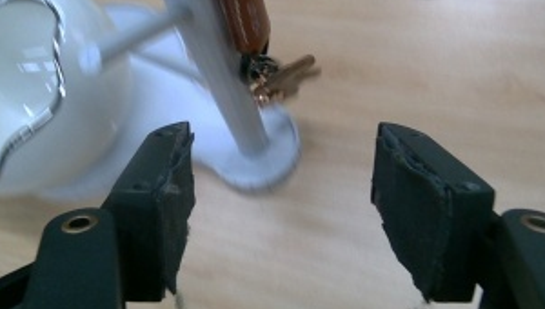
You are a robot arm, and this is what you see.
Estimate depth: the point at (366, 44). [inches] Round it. 11 inches
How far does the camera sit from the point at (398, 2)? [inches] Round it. 11 inches
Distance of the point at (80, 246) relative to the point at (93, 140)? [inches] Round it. 7 inches
